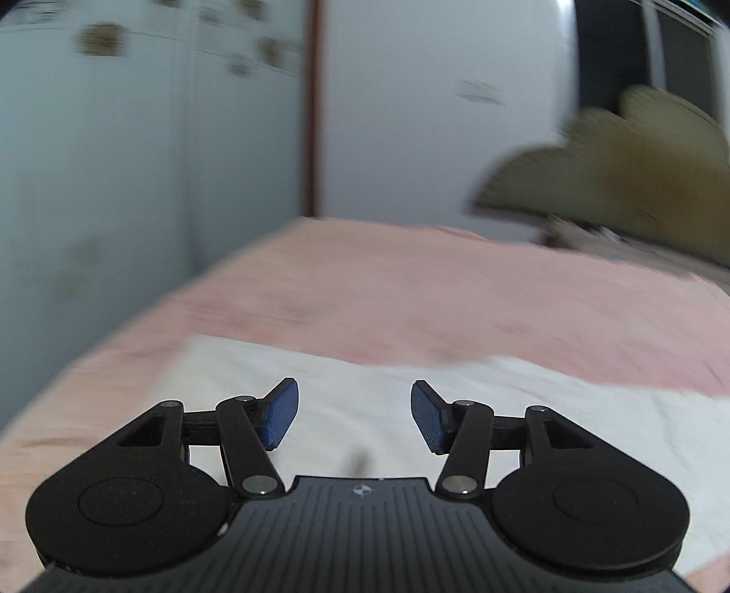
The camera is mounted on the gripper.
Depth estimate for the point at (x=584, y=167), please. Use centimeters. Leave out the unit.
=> 125.4
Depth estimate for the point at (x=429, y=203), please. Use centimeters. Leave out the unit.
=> 161.2
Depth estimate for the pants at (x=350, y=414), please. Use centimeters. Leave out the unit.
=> 26.2
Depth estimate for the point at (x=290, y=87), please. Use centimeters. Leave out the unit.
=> 126.1
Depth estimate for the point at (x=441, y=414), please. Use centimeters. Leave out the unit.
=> 10.0
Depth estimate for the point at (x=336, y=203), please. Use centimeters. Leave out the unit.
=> 175.2
